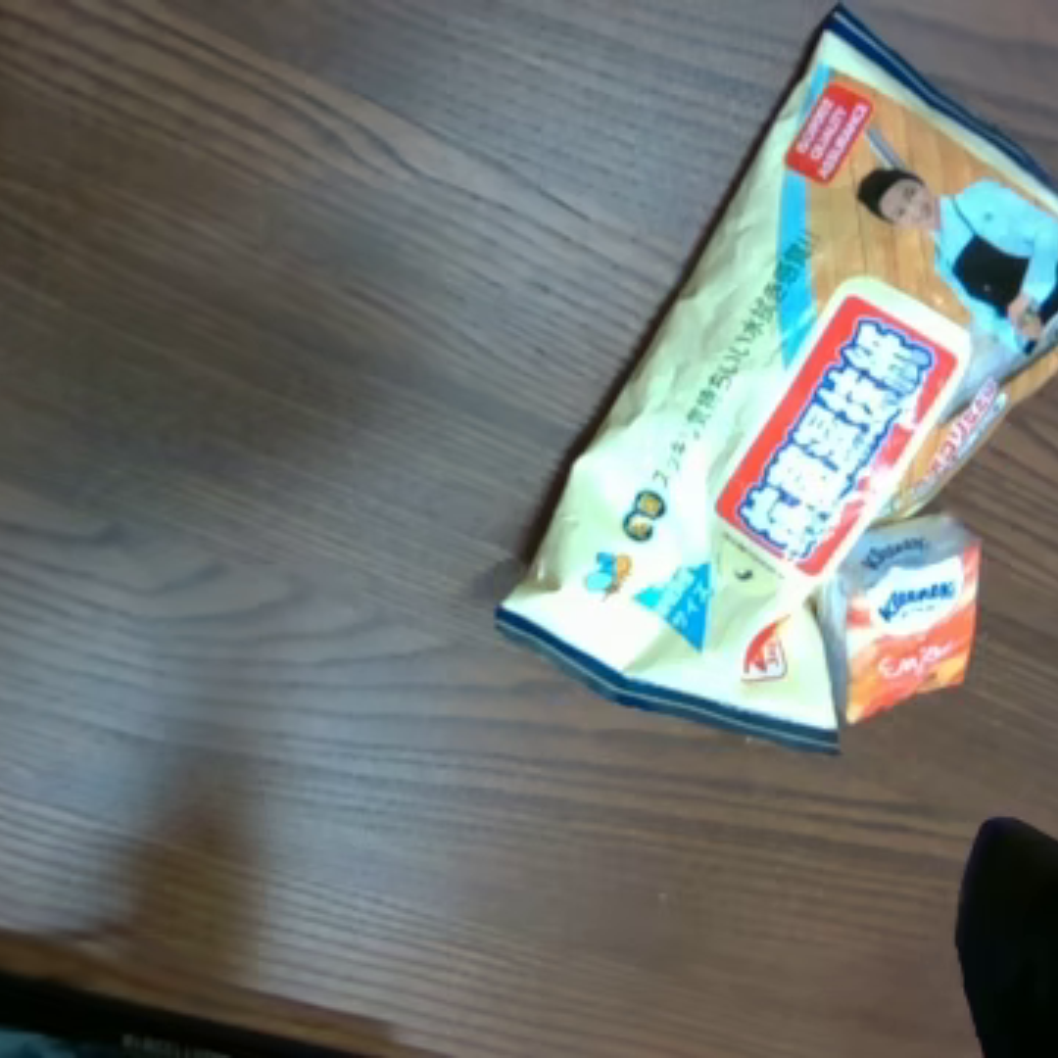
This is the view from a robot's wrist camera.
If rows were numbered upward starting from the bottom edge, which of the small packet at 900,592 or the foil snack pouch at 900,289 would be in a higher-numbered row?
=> The foil snack pouch
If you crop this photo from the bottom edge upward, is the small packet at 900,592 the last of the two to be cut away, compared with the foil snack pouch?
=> No
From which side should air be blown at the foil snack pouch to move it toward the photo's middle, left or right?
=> Right
